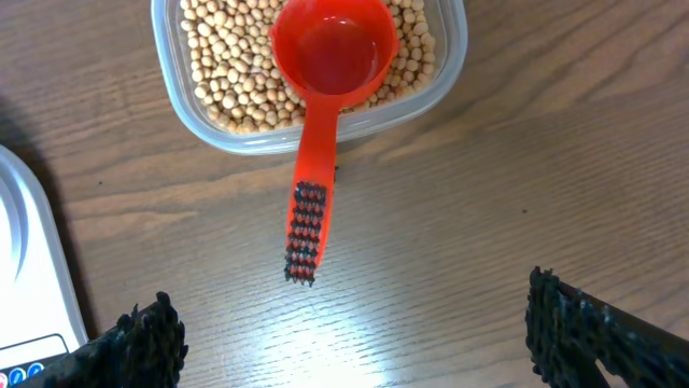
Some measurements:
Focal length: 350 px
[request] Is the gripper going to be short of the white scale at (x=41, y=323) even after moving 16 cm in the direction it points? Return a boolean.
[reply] false
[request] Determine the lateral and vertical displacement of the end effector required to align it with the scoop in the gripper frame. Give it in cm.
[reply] Aiming the tool tip at the scoop without moving forward requires 0.5 cm to the left and 6.9 cm up.
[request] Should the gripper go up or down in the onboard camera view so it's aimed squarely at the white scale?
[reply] From the wrist cam's viewpoint, getting the tool on the white scale means going down.
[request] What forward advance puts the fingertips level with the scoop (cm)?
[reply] Looking down the gripper's axis, the fingertips are behind the scoop by 15.1 cm.
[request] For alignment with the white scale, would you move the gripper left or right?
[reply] For alignment with the white scale, the direction of travel is left.
